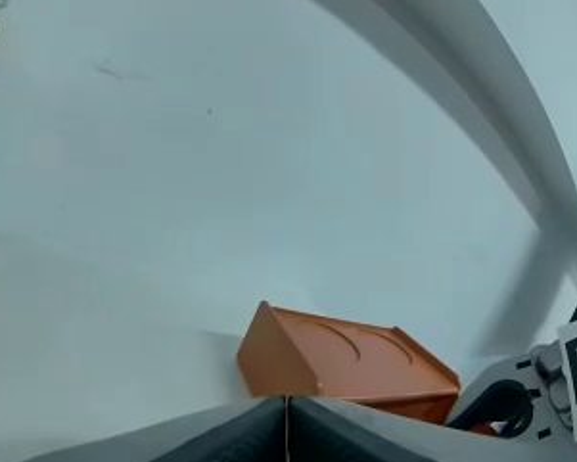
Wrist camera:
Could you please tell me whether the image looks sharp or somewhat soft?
Somewhat soft and slightly blurry
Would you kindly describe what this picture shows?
A dark two-fingered gripper at the bottom edge points toward an angular orange-brown object on a pale surface, with a black cable and some grey-white equipment at the right.
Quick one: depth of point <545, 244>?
approximately 1.405m
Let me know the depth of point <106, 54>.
approximately 0.453m
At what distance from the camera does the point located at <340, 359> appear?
approximately 0.317m
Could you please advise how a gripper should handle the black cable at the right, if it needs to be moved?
Grasp it gently and avoid pulling hard
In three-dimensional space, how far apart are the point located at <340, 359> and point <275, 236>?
approximately 0.399m
